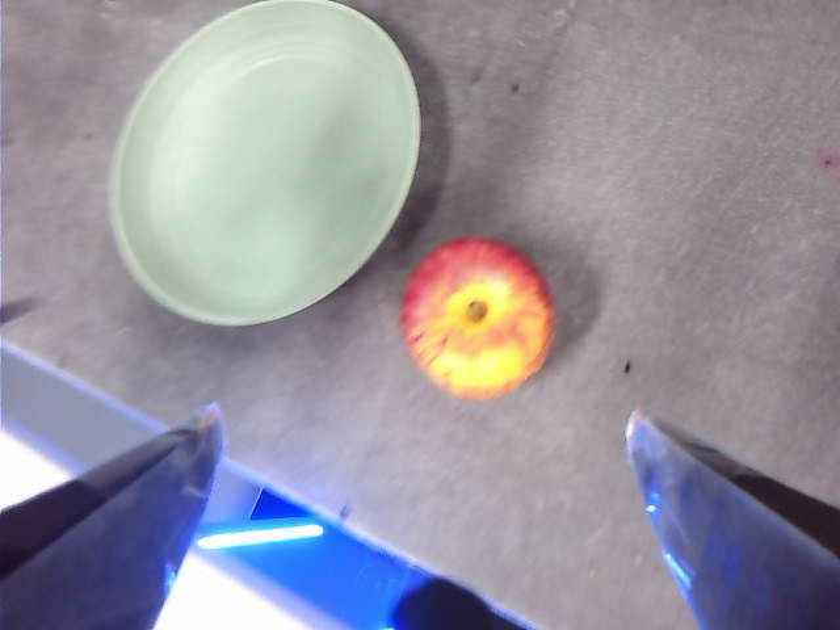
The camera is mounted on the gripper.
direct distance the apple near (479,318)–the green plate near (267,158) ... 20 cm
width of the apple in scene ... 6 cm
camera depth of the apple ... 25 cm
